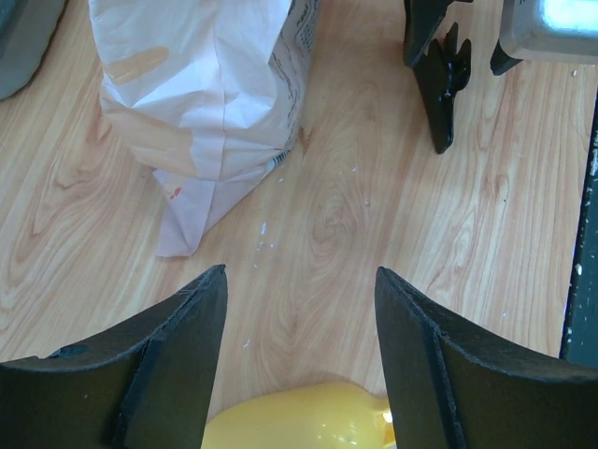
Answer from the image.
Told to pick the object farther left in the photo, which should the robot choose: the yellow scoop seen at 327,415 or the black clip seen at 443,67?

The yellow scoop.

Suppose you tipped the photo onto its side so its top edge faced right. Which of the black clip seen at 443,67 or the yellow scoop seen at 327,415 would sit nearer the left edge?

The yellow scoop.

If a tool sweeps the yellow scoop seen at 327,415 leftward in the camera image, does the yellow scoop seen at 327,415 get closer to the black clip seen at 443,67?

No.

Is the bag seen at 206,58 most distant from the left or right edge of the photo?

Right.

